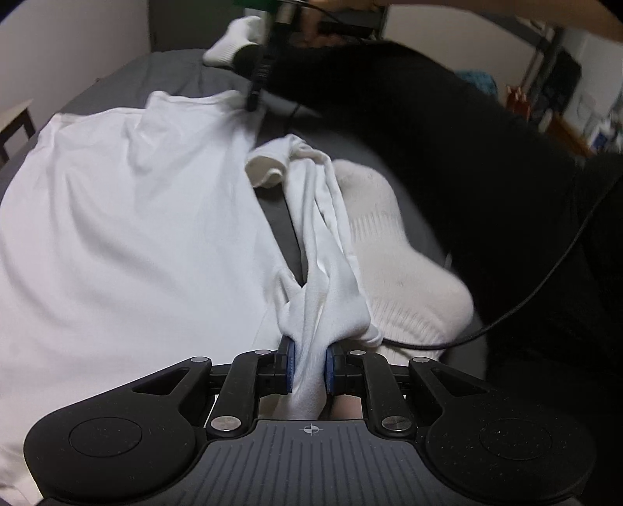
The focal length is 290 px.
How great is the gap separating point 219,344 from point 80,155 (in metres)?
0.336

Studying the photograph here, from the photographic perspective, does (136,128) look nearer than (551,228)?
No

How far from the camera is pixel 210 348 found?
18.4 centimetres

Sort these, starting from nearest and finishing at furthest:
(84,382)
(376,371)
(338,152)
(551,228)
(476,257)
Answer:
(376,371), (84,382), (551,228), (476,257), (338,152)

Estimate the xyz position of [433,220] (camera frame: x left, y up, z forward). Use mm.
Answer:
(-130, 63, 303)

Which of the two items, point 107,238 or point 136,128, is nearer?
point 107,238

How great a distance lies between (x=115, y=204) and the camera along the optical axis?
24.3 centimetres

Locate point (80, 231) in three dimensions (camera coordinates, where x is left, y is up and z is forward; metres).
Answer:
(0.224, 0.046, 0.222)

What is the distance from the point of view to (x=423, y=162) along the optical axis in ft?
0.997

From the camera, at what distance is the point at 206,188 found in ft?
0.884

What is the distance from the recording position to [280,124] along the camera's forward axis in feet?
1.203

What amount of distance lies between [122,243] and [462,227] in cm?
32.2

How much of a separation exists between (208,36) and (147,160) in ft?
7.552

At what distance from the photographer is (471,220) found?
0.871 ft

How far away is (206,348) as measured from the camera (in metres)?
0.184

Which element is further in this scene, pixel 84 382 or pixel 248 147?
pixel 248 147

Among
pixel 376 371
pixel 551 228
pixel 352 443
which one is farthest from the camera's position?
pixel 551 228

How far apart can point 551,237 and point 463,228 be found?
0.096 metres

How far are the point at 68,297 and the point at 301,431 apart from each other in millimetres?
236

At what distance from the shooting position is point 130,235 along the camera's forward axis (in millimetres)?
224

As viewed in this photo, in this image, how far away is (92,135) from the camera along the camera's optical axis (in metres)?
0.308

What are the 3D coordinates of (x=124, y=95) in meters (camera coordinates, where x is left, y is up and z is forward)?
(0.361, 0.349, 0.407)

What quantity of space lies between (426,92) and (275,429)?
36.1 centimetres
